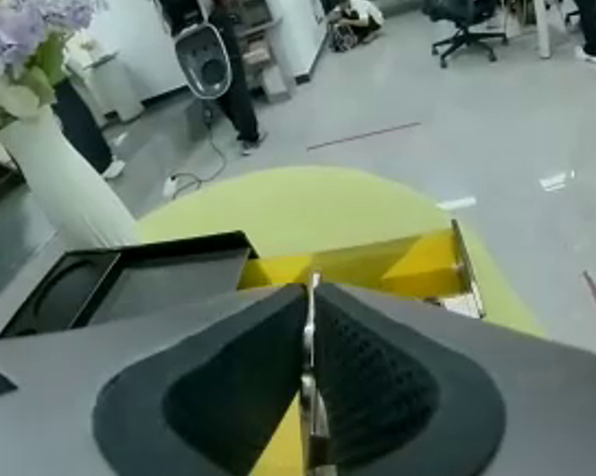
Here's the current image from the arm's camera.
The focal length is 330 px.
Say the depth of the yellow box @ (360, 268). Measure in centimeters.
around 27.8 centimeters
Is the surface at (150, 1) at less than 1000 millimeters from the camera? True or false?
false
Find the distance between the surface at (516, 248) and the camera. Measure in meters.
around 1.052 meters
